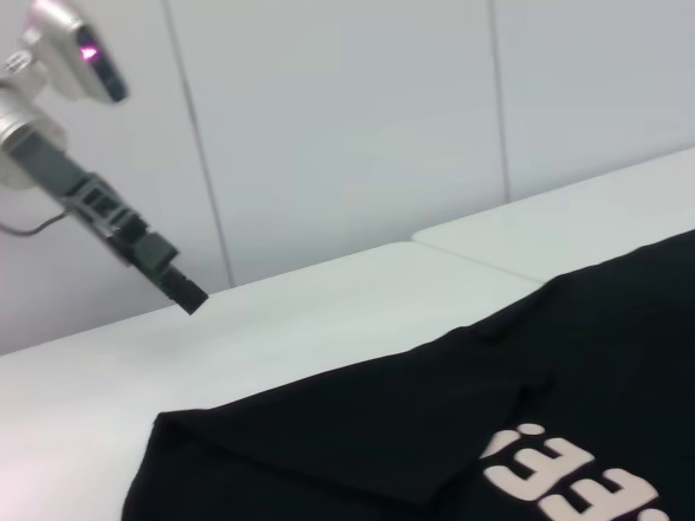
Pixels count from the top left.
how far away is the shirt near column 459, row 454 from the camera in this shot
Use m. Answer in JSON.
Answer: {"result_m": 0.414}
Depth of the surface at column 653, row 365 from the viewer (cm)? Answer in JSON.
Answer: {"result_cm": 48.6}
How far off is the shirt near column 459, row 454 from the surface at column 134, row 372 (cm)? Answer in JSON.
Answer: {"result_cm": 32.5}
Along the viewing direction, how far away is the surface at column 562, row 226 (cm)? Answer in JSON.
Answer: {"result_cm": 83.1}
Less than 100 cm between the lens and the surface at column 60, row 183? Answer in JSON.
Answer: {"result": true}
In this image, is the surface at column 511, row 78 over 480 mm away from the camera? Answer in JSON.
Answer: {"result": true}
